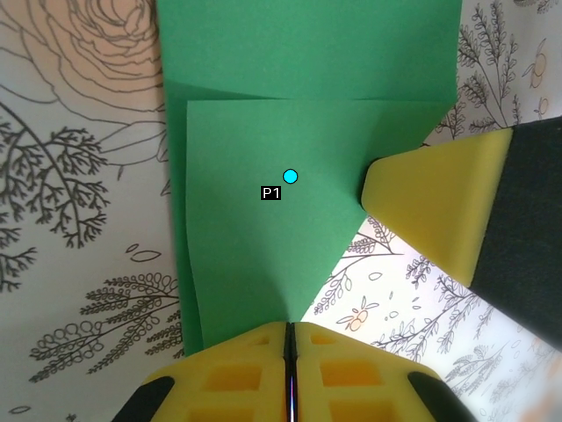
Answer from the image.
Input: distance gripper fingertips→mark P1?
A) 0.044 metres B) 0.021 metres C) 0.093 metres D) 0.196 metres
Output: A) 0.044 metres
